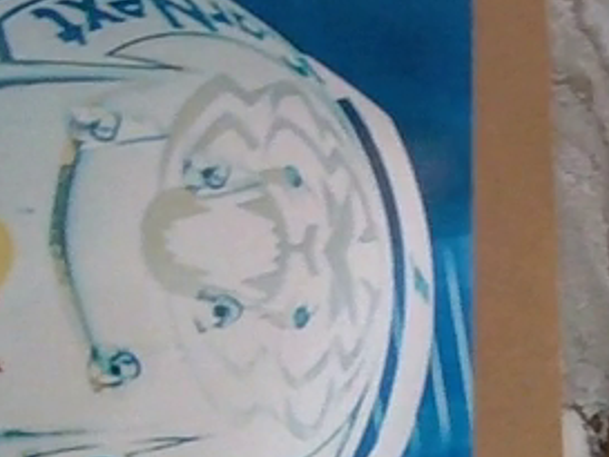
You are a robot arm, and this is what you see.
At what distance from the camera does pixel (170, 130) appear (centimeters)? Roughly is fine. Tell me briefly. The z-distance from the camera to pixel (170, 130) is 16 cm.
What's the z-distance of pixel (213, 228) from the camera (centimeters)? Roughly is fine. Tell me briefly. From where the picture was taken, pixel (213, 228) is about 17 cm away.
39 cm: is pixel (320, 152) farther than that from the camera? (Y/N) N
I'd like the distance from the camera to pixel (295, 5). Answer in centimeters. Roughly is fine. Tell me briefly. The range from the camera to pixel (295, 5) is 18 cm.
how far is pixel (213, 228) from pixel (398, 137) in real life
Answer in centimeters. Roughly is fine. Tell me briefly. In the real scene, pixel (398, 137) and pixel (213, 228) are separated by 5 cm, point to point.
Estimate depth: pixel (172, 90). Answer in centimeters. Roughly is fine. Tell me briefly. From the lens, pixel (172, 90) is about 16 cm away.
